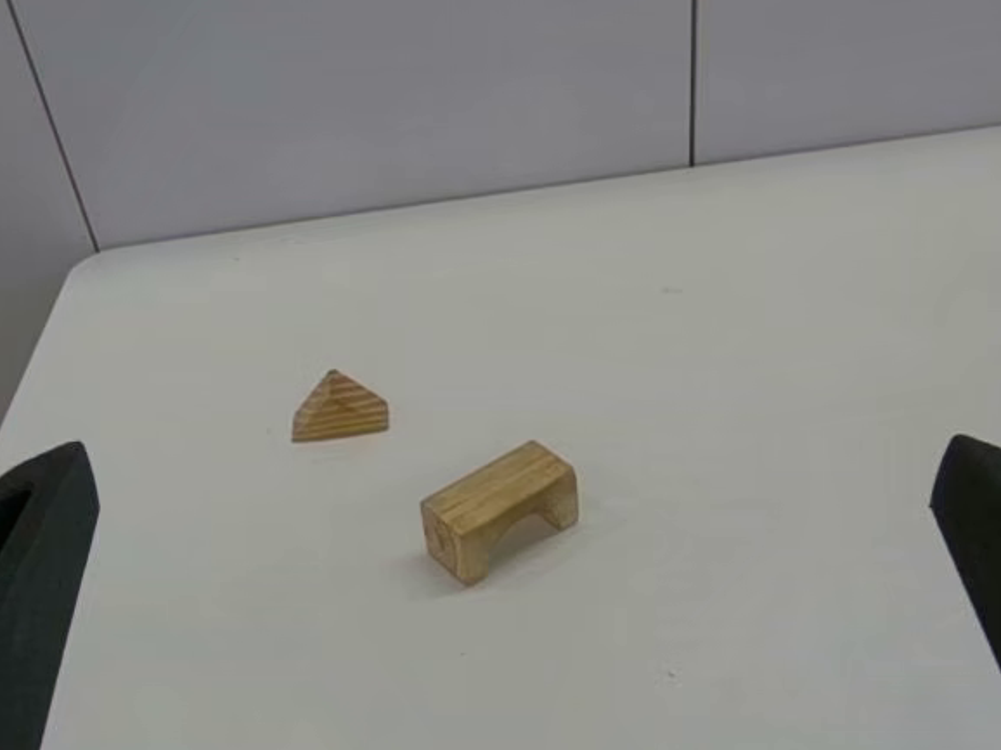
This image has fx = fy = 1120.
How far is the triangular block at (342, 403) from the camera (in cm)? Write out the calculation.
Physical size ≈ 4.2 cm
Edges: (299, 408), (383, 400)
Size in the image = √((383 - 299)² + (408 - 400)²) = 84 px
Depth = focal length × physical size / size in the image = 1120 × 4.2 / 84 = 56.0 cm
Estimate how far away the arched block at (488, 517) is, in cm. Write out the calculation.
Physical size ≈ 6.9 cm
Edges: (429, 554), (572, 467)
Size in the image = √((572 - 429)² + (554 - 467)²) = 167 px
Depth = focal length × physical size / size in the image = 1120 × 6.9 / 167 = 46.3 cm
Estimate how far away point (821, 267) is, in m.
0.614
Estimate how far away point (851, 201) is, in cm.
66.5
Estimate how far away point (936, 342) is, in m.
0.548
